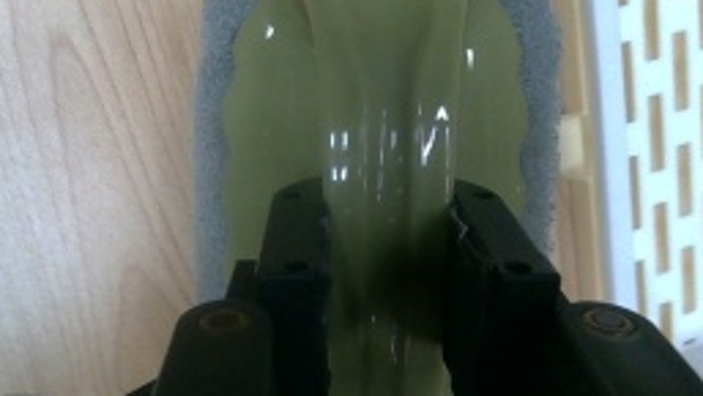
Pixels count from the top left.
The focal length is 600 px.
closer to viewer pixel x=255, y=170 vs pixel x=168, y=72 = Pixel x=255, y=170.
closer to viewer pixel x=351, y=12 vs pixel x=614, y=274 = Pixel x=351, y=12.
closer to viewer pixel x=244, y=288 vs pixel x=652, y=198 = Pixel x=244, y=288.
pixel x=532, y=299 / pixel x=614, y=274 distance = 115 mm.
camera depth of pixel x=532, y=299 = 77 mm.
